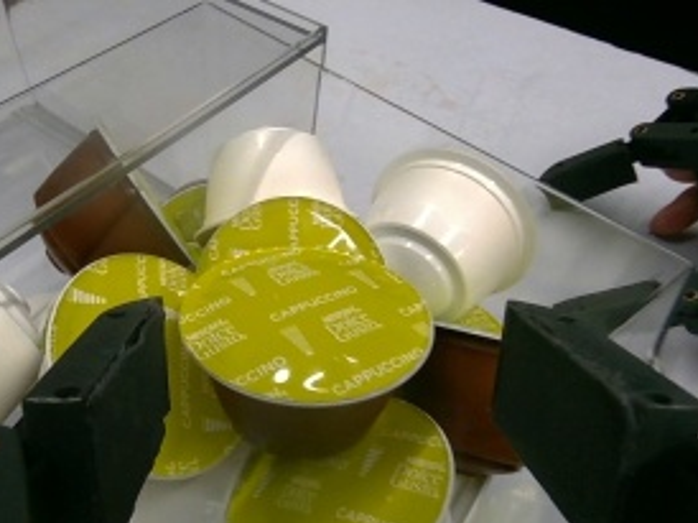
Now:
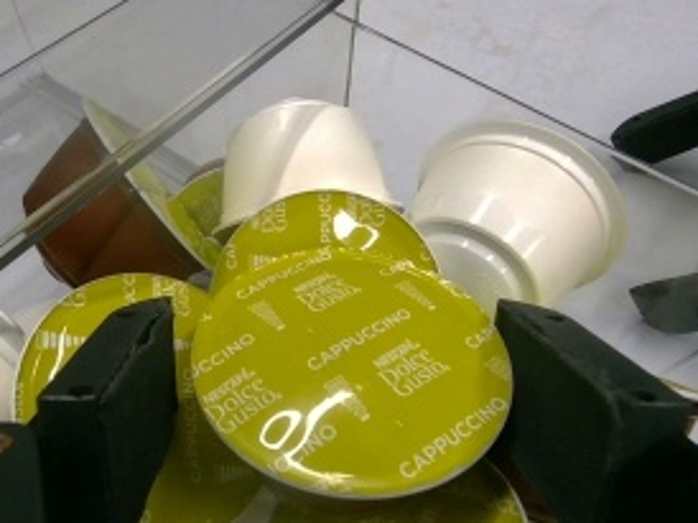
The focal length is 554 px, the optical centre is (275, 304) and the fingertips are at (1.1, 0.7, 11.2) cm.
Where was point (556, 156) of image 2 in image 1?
[483, 180]
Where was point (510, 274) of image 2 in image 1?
[444, 270]
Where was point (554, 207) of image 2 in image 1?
[480, 220]
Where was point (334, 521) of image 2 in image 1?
[297, 464]
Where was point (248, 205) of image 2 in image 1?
[228, 209]
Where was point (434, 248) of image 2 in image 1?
[383, 247]
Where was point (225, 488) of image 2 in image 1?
[208, 436]
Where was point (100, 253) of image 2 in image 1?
[99, 245]
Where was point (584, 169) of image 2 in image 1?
[504, 191]
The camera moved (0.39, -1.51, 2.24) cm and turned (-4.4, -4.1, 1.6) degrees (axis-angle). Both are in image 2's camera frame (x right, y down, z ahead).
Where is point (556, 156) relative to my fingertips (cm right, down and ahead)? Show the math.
Match in image 1: (483, 180)
Lens distortion: small
With the camera's turn undone = (483, 180) rotated by (4.4, 4.1, -1.6) degrees = (530, 123)
Disparity in y = 123 - 156 = -33 px
Pixels from centre = 123 - 304 = -181 px
Depth = (focal length * move down - pixels from centre * move ahead) / disparity = (554 * (-1.51) - (-181) * 2.24) / (-33) = (-836.54 - (-405.44)) / (-33) = -431.1 / (-33) = 13.1 cm
Right of the camera = (x - centre x) * depth / focal length = (556 - 275) * 13.1 / 554 = 6.6 cm
Down from the camera = (y - centre y) * depth / focal length = (156 - 304) * 13.1 / 554 = -3.5 cm
Offset = (right, down, depth) - fingertips = (6.6, -3.5, 13.1) - (1.1, 0.7, 11.2) = (5.5, -4.2, 1.9) cm
Between the fingers? no
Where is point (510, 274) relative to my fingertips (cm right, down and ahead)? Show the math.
Match in image 1: (444, 270)
Lens distortion: small
With the camera's turn undone = (444, 270) rotated by (4.4, 4.1, -1.6) degrees = (488, 220)
Disparity in y = 220 - 274 = -54 px
Pixels from centre = 220 - 304 = -84 px
Depth = (focal length * move down - pixels from centre * move ahead) / disparity = (554 * (-1.51) - (-84) * 2.24) / (-54) = (-836.54 - (-188.16)) / (-54) = -648.38 / (-54) = 12.0 cm
Right of the camera = (x - centre x) * depth / focal length = (510 - 275) * 12.0 / 554 = 5.1 cm
Down from the camera = (y - centre y) * depth / focal length = (274 - 304) * 12.0 / 554 = -0.6 cm
Offset = (right, down, depth) - fingertips = (5.1, -0.6, 12.0) - (1.1, 0.7, 11.2) = (4.0, -1.3, 0.8) cm
Between the fingers? maybe
